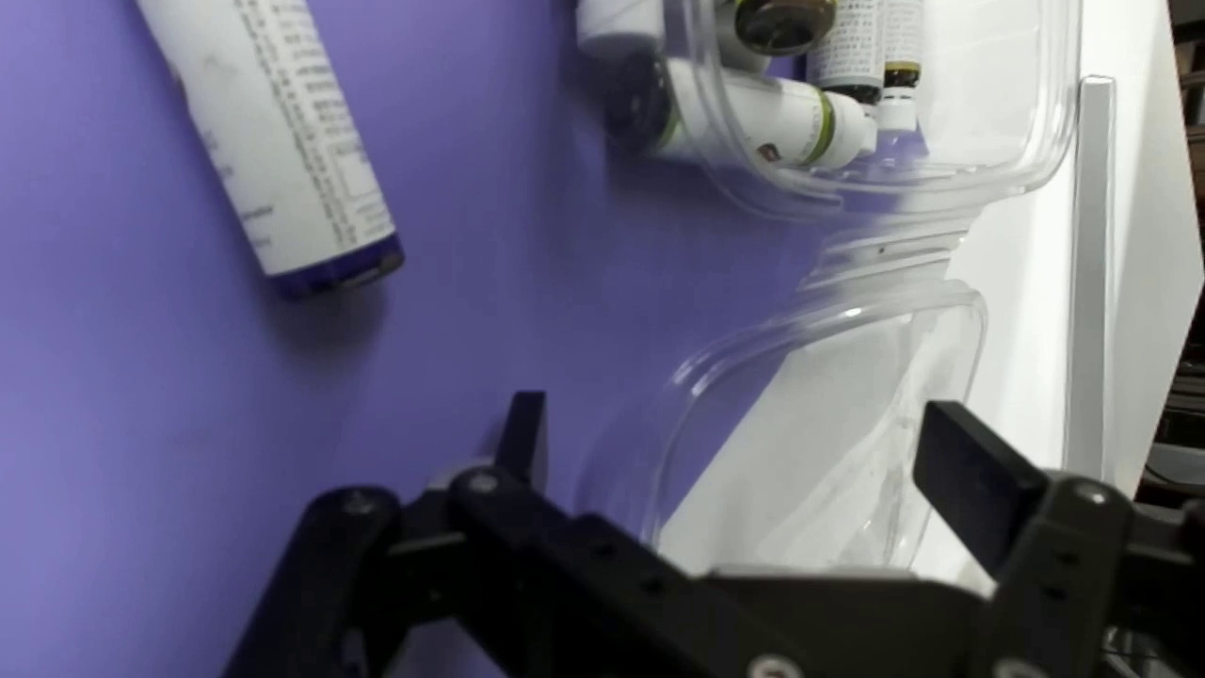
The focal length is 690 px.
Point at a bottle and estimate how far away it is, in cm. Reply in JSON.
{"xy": [240, 45], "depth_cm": 10.6}
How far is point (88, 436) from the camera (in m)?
0.116
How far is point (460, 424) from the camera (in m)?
0.161
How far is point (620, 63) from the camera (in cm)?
17.0
